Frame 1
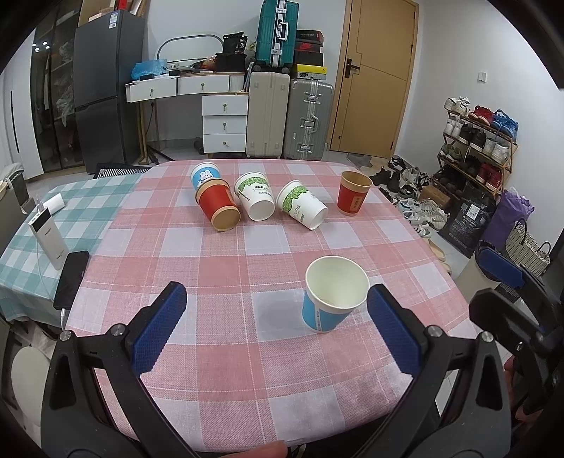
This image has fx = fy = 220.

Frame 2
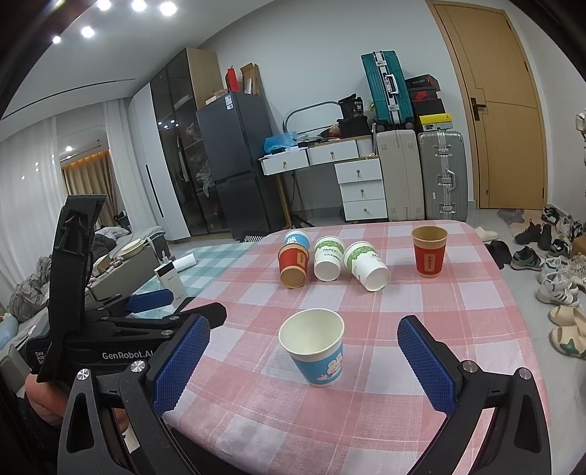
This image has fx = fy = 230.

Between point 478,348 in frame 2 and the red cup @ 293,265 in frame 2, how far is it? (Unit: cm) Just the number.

38.6

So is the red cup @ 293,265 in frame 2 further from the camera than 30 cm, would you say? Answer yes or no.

yes

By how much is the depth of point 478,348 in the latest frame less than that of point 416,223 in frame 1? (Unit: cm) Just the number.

94.6

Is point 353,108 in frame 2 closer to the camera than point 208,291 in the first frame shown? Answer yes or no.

no

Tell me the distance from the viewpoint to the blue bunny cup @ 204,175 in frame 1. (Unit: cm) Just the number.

45.2

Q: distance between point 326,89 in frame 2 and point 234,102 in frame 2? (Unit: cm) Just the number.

89.4

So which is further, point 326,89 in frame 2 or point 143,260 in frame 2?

point 326,89 in frame 2

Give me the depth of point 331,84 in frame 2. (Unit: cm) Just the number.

187.3

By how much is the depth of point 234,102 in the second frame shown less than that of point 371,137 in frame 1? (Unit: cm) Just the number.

54.7

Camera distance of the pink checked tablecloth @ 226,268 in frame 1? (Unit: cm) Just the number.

33.7

